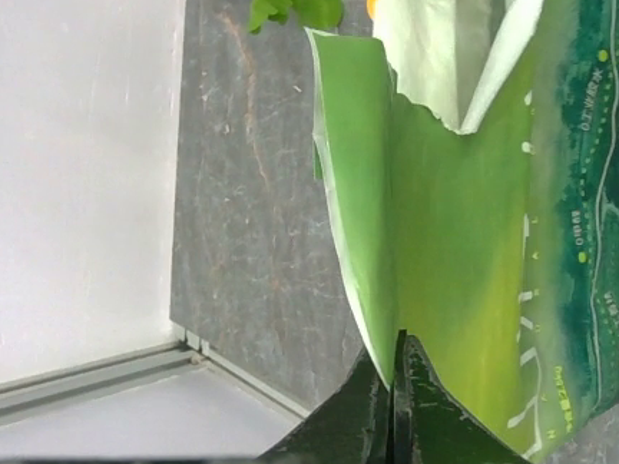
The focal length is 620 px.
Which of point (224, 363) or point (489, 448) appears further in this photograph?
point (224, 363)

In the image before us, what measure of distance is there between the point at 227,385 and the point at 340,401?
675mm

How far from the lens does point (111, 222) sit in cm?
69.8

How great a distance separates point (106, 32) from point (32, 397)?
375 mm

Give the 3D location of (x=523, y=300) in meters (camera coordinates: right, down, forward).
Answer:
(0.065, 0.021, 0.180)

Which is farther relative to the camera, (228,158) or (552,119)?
(228,158)

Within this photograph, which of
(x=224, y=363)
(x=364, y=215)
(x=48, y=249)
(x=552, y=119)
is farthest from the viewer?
(x=224, y=363)

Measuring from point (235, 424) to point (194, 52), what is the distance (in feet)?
1.29

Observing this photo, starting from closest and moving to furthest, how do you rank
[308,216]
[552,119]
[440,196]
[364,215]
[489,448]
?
[489,448] < [364,215] < [440,196] < [552,119] < [308,216]

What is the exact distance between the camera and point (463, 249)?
0.550ft

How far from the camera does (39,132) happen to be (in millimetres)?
629

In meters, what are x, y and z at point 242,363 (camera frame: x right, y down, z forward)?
(-0.068, 0.139, 0.663)

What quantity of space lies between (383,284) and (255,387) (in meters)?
0.60

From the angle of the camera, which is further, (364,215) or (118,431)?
(118,431)

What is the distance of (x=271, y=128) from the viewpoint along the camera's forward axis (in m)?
0.59

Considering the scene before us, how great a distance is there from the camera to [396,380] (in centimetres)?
11.1

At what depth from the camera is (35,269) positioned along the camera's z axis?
2.164 ft

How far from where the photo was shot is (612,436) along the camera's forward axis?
1.236 feet

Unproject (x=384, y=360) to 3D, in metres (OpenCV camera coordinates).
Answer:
(0.014, 0.024, 0.116)

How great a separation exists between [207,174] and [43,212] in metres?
0.16

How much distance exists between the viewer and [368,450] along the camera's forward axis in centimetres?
7.9

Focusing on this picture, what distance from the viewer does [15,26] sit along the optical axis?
1.947ft

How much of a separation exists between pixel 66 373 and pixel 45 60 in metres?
0.32
